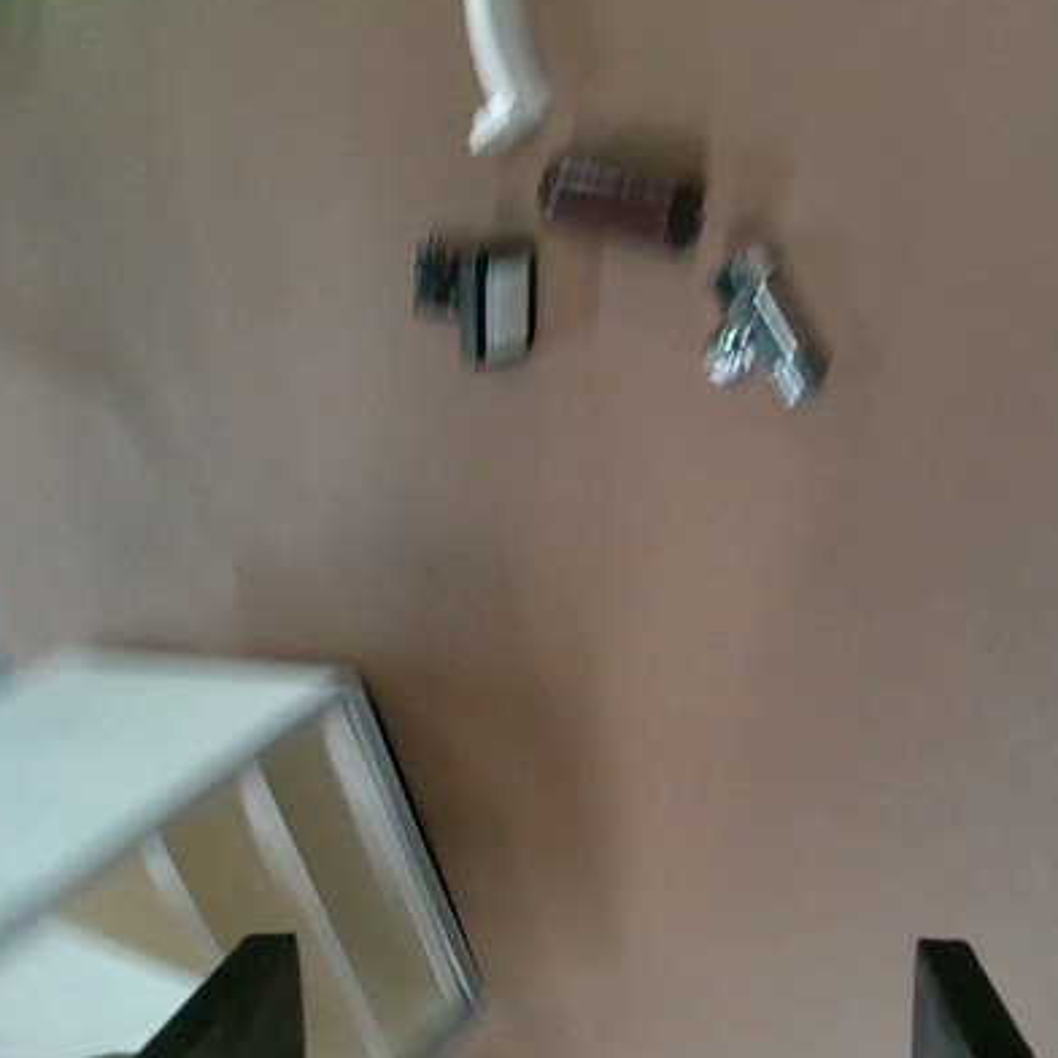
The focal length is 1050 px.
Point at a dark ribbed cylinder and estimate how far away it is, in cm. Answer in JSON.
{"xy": [622, 198], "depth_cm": 39.9}
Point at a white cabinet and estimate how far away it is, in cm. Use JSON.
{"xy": [41, 808], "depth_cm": 57.4}
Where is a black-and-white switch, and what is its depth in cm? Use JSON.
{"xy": [479, 295], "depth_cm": 44.8}
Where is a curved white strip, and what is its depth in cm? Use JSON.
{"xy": [495, 33], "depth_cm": 40.4}
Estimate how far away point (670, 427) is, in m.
0.463
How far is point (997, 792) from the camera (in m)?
0.456
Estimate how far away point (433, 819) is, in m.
0.688
